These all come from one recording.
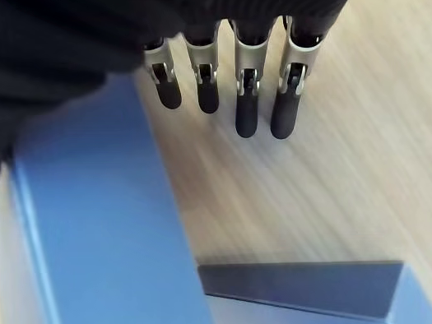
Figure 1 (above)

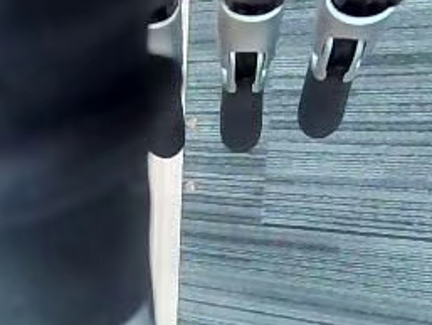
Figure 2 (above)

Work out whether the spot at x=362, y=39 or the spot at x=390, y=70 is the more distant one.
spot at x=390, y=70
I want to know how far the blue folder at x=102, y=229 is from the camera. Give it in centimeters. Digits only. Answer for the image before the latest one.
6.7
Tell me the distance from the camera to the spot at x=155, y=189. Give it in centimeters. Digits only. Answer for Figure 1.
7.7
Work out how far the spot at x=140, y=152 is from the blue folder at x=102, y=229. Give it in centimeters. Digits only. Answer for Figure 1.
2.5
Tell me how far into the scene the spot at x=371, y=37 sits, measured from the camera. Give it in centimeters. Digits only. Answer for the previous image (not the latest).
10.3
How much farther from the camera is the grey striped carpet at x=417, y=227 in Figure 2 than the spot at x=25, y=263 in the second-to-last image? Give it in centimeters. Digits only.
52.3
